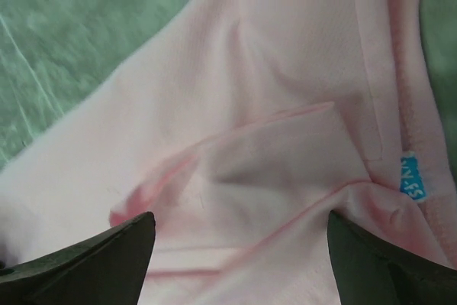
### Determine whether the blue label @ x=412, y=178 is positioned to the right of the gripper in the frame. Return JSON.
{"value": true}

